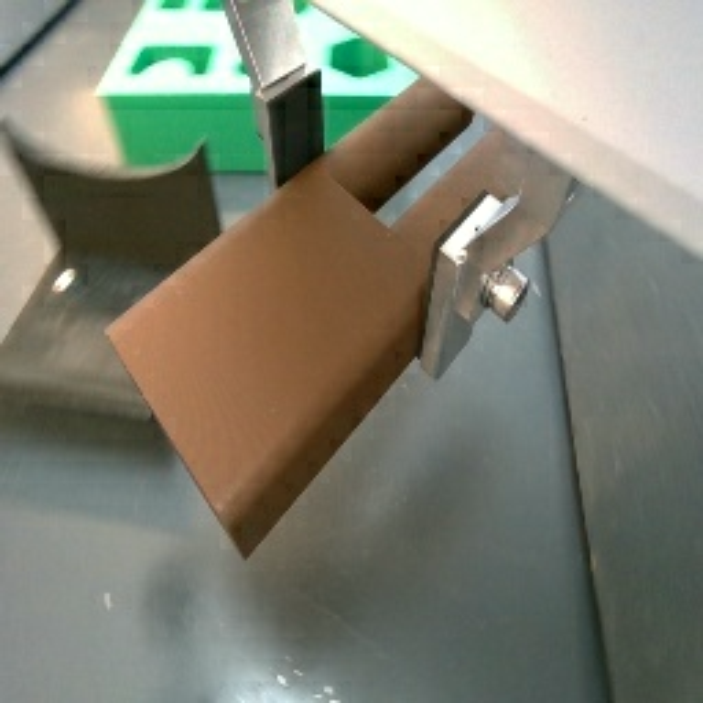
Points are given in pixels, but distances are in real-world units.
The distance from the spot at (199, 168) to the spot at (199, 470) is 0.167 m.
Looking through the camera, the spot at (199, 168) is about 0.232 m away.
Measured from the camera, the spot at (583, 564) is 0.197 m away.
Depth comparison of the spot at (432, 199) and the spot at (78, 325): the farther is the spot at (78, 325).
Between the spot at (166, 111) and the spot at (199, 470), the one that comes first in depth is the spot at (199, 470).
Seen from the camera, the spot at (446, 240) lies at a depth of 0.109 m.
